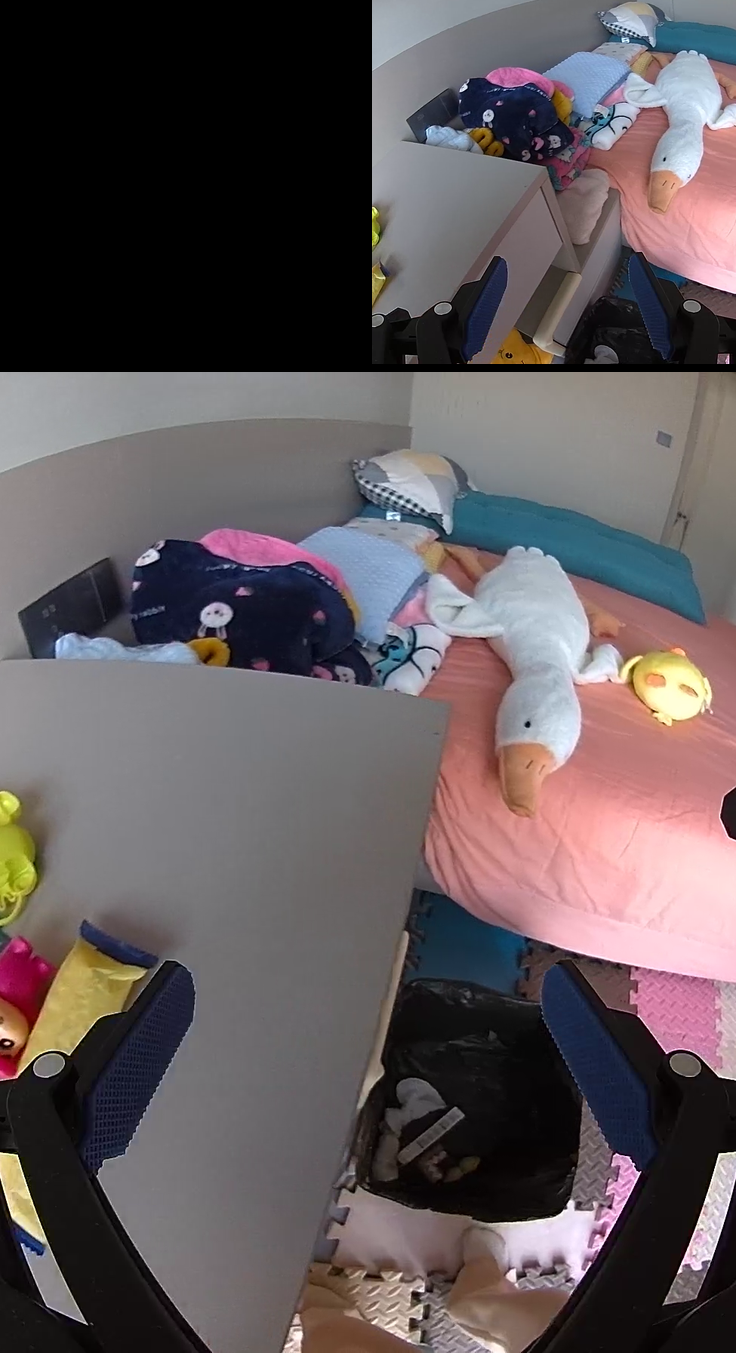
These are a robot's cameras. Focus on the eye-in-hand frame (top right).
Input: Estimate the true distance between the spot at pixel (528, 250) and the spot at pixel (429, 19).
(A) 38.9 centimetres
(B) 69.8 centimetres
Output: B
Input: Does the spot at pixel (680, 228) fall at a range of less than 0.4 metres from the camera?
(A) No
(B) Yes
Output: A
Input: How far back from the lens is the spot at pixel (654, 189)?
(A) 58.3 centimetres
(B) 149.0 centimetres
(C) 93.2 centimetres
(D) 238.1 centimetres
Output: A
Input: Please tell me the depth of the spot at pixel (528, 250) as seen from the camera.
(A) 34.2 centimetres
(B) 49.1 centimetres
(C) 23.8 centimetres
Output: A
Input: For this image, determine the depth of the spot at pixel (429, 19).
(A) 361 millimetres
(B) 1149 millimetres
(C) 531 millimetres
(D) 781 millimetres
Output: C
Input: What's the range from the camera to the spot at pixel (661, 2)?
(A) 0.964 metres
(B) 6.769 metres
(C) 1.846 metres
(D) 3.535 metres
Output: C
